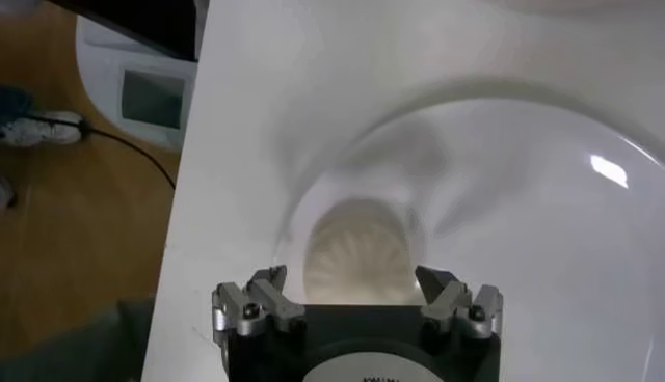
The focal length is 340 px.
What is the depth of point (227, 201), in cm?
28.5
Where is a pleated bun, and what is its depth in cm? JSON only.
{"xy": [358, 249], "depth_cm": 22.2}
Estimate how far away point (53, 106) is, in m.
1.13
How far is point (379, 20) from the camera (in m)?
0.27
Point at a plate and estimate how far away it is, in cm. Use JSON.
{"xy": [540, 209], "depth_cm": 24.7}
